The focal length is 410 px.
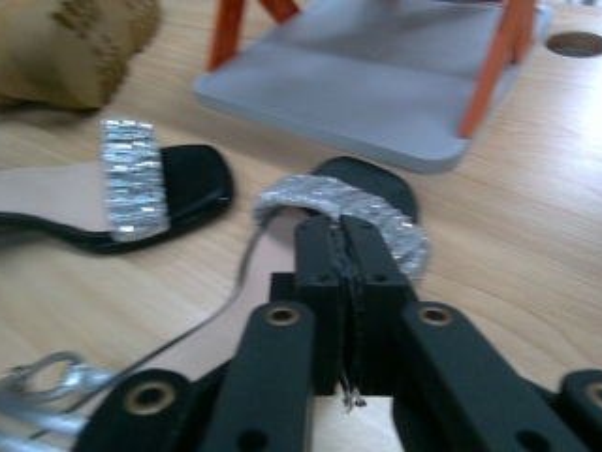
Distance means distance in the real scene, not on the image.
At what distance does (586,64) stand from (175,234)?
1.115 feet

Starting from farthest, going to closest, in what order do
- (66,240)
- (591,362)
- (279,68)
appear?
(279,68) > (66,240) > (591,362)

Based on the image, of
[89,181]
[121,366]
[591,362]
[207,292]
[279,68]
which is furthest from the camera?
[279,68]

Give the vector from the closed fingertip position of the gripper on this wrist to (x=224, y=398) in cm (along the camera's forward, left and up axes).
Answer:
(-6.0, 1.8, -1.6)

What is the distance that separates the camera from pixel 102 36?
372 mm

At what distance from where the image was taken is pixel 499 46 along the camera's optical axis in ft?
0.812

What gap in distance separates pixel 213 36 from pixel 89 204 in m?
0.199

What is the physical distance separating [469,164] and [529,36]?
12.9 centimetres

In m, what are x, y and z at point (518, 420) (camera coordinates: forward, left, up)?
(0.049, -0.026, -0.023)

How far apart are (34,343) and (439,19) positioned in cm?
42.1

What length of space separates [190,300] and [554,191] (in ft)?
0.714

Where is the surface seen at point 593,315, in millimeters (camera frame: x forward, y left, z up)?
(187, -134, -41)

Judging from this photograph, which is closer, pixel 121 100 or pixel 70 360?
pixel 70 360

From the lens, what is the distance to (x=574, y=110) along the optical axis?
0.288 m

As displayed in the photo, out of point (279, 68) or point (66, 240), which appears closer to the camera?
point (66, 240)

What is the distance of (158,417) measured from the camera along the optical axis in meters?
0.052

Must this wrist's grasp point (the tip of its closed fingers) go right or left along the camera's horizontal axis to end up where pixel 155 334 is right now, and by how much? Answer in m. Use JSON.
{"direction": "left", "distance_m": 0.083}

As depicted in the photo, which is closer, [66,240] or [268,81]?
[66,240]

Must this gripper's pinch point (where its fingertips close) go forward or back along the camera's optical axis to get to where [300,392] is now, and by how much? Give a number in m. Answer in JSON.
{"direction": "back", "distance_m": 0.059}

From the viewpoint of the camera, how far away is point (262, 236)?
224 millimetres

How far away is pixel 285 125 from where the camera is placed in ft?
1.024

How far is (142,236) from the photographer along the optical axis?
23.7 cm

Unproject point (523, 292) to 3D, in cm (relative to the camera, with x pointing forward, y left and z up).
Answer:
(19.9, -10.8, -3.3)

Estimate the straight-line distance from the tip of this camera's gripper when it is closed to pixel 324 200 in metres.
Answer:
0.080

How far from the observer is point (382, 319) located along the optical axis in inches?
3.07

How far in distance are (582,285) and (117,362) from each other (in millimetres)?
230

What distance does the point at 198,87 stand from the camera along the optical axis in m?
0.359
